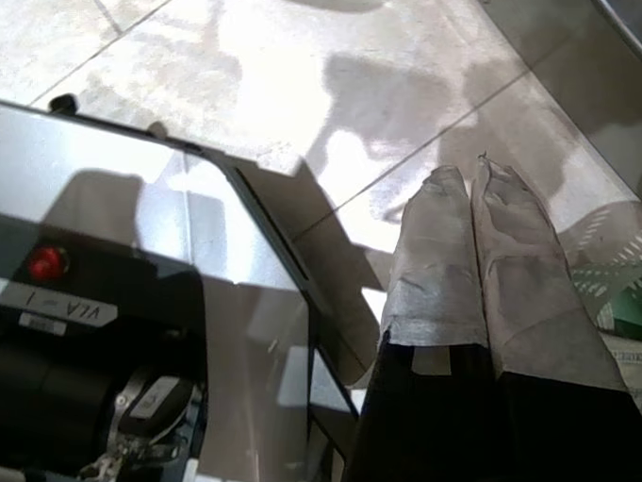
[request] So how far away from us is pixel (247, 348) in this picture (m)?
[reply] roughly 0.540 metres
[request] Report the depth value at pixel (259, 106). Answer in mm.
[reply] roughly 781 millimetres
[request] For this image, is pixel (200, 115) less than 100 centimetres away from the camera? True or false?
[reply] true
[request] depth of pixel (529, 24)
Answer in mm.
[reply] roughly 611 millimetres
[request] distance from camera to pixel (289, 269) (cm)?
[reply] roughly 54.5 centimetres
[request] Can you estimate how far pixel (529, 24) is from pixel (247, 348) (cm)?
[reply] roughly 43.0 centimetres
